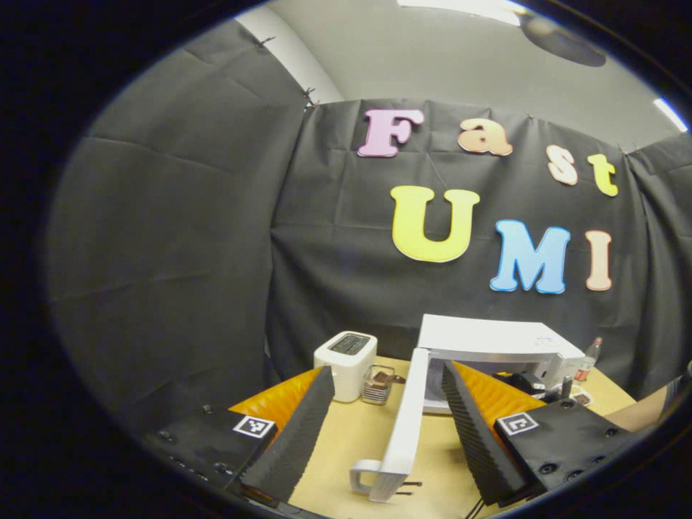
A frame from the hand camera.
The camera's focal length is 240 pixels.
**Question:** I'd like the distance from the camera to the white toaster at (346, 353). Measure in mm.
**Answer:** 567

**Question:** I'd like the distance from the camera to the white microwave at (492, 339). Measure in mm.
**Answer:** 445

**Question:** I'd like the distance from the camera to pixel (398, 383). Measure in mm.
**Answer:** 651

